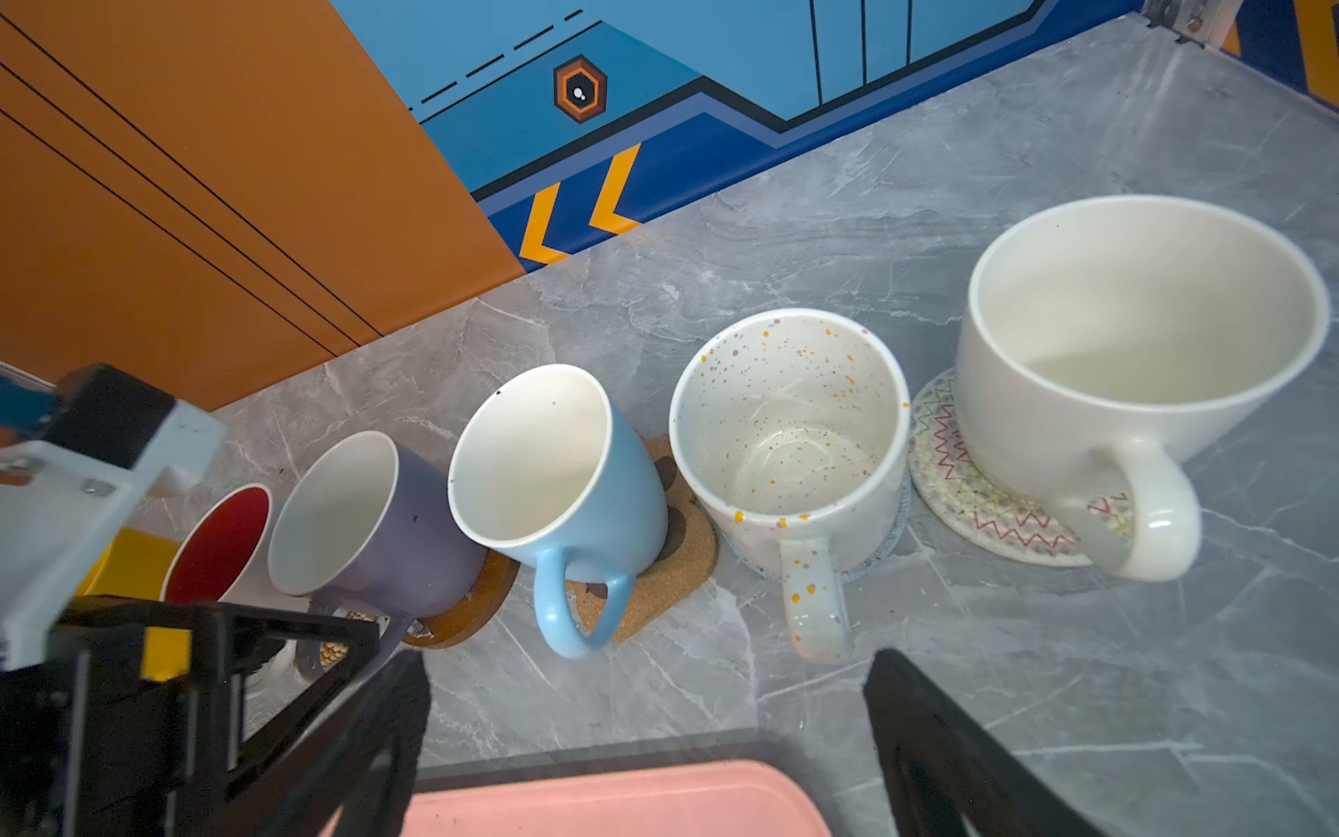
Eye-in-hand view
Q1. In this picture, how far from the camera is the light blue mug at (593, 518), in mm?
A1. 191 mm.

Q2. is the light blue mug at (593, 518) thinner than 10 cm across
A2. Yes.

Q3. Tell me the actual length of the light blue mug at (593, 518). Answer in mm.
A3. 117 mm.

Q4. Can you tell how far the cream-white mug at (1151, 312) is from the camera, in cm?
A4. 17.7 cm.

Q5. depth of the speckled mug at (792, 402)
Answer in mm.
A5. 250 mm.

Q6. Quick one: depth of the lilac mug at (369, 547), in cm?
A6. 23.4 cm.

